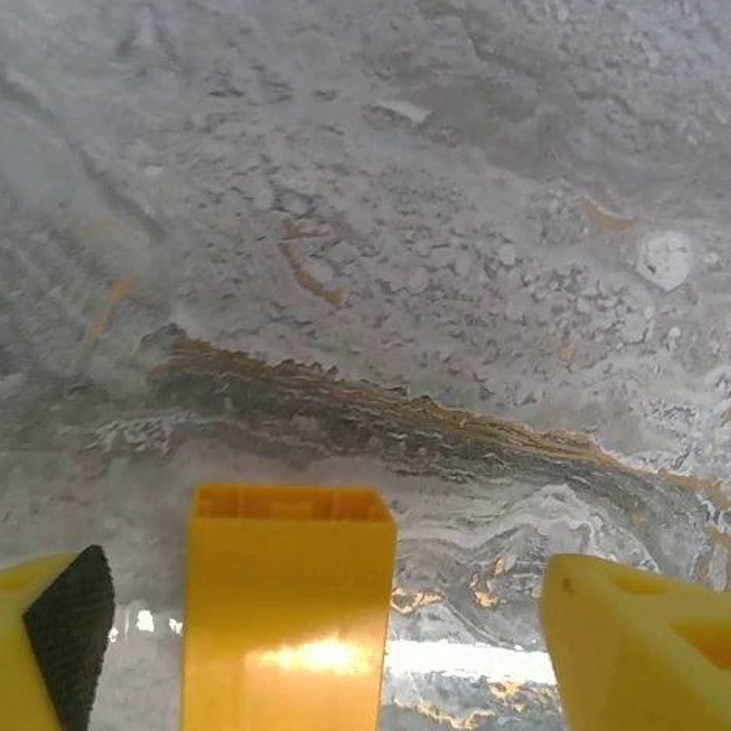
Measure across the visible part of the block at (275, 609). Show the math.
True size: about 3.1 cm
Edges: (187, 606), (388, 613)
Size in the image = sqrt((388 - 187)^2 + (613 - 606)^2) = 201 px
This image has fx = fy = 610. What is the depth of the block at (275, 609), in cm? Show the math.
Depth = focal length * true size / size in the image = 610 * 3.1 / 201 = 9.4 cm
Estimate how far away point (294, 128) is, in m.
0.096
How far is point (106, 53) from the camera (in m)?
0.092
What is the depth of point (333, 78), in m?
0.096
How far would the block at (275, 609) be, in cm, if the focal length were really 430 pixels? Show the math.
Depth = focal length * true size / size in the image = 430 * 3.1 / 201 = 6.6 cm
